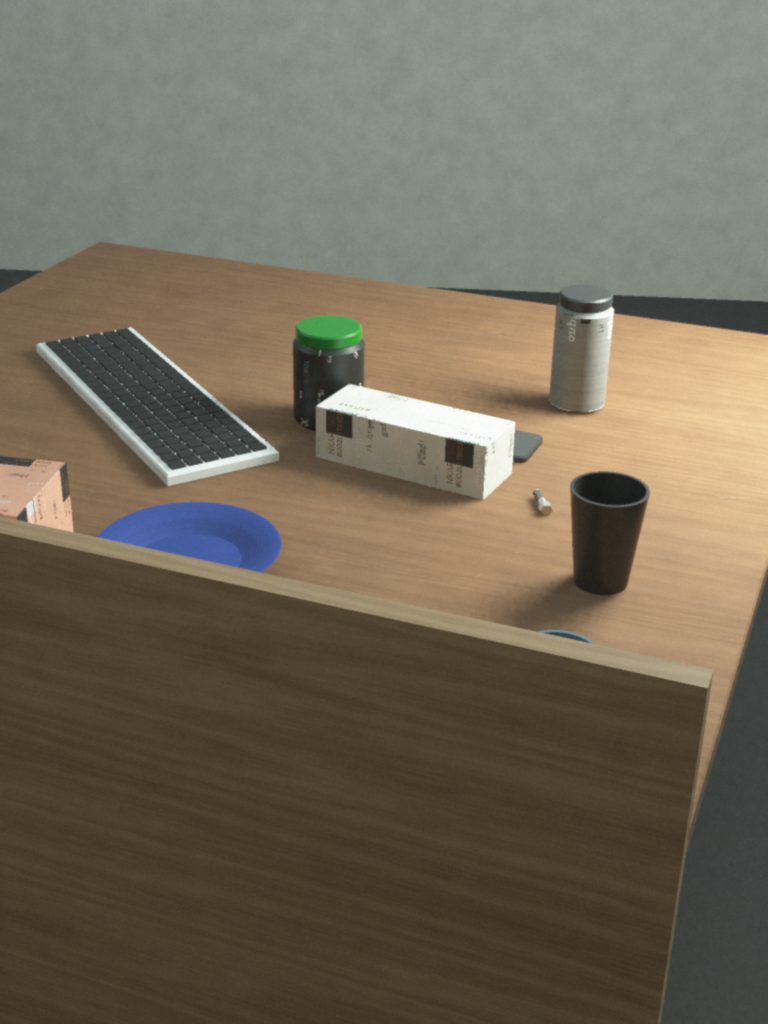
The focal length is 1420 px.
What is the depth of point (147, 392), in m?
1.670
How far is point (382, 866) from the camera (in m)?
0.961
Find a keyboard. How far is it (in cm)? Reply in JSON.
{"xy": [156, 407], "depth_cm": 163.1}
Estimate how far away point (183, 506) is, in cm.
141.2
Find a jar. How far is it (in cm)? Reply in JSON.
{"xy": [581, 349], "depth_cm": 163.1}
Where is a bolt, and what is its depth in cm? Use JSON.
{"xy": [543, 504], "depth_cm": 144.2}
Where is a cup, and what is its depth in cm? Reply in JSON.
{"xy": [605, 529], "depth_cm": 126.9}
